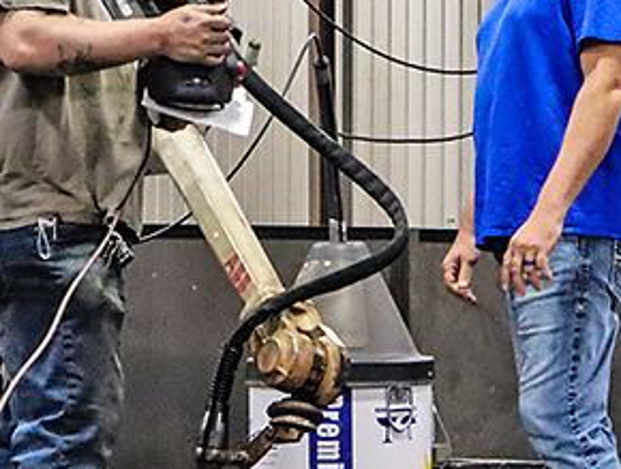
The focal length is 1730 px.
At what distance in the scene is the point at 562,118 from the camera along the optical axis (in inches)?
119

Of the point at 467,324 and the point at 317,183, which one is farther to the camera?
the point at 317,183

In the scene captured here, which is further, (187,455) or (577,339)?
(187,455)

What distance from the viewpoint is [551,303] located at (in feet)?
9.75

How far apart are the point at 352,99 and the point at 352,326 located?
21.4 feet

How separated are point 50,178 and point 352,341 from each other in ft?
4.72

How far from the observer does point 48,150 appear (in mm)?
2678

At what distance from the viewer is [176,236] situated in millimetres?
4418

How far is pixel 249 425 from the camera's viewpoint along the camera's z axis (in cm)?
411

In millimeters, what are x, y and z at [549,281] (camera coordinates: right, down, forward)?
(401, 79, 2901)

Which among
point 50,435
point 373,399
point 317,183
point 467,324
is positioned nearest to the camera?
point 50,435

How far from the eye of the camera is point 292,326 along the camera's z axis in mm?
2997

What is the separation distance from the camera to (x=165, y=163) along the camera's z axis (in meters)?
3.37

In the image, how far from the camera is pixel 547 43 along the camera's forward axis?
9.91ft

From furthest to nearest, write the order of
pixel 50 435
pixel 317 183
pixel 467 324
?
pixel 317 183
pixel 467 324
pixel 50 435

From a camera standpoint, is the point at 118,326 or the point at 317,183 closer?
the point at 118,326

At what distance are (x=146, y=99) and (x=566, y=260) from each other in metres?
0.79

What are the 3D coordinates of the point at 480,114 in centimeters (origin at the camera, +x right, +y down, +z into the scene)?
(31, -22, 316)

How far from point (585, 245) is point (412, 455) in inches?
44.6

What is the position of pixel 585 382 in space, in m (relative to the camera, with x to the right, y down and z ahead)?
(0.47, 0.25, 2.97)

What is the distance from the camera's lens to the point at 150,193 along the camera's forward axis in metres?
11.4

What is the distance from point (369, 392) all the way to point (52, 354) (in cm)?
137

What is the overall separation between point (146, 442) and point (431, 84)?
6.07 meters
